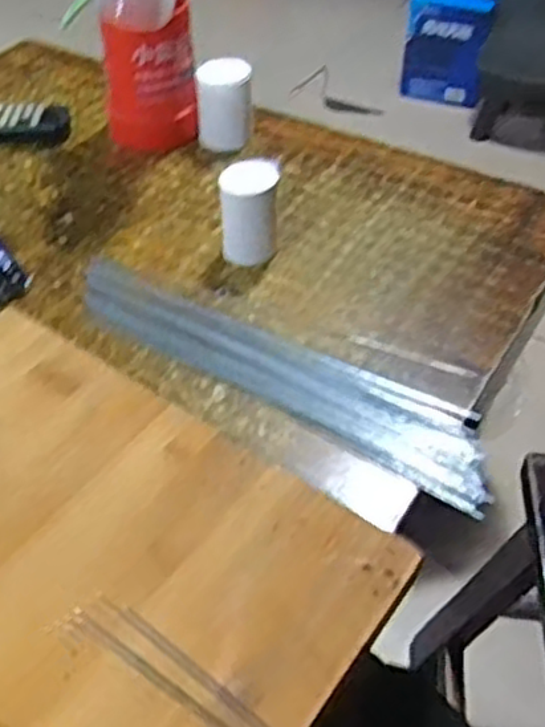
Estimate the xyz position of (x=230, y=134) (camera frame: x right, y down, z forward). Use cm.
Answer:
(-3.9, -21.1, 76.0)

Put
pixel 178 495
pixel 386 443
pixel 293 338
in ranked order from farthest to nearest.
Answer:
1. pixel 293 338
2. pixel 386 443
3. pixel 178 495

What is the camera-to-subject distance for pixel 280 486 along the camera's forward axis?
50.9 centimetres

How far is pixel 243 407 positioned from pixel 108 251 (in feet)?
0.667

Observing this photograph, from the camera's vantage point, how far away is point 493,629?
3.831ft

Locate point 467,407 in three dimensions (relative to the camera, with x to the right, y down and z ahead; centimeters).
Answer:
(12.7, 2.8, 57.2)

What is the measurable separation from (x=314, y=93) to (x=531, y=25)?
48.3 centimetres

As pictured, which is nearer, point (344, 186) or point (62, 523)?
point (62, 523)

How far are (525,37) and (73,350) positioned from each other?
1.488 metres

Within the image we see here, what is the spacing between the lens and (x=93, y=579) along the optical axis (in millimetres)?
460

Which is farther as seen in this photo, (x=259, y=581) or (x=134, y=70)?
(x=134, y=70)

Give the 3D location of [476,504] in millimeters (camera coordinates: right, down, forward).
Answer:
(120, 83, 523)

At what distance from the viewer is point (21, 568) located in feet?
1.528

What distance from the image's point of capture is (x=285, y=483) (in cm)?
51.1

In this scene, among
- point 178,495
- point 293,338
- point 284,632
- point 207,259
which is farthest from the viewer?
point 207,259

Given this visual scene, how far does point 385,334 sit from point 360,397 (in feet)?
0.213

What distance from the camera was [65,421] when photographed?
538mm

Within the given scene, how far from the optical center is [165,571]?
18.34 inches

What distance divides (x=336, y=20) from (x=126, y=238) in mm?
1681

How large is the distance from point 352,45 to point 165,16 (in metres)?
1.565

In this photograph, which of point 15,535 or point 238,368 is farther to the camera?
point 238,368

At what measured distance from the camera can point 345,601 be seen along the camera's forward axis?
46.6 centimetres

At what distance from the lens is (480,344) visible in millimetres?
603
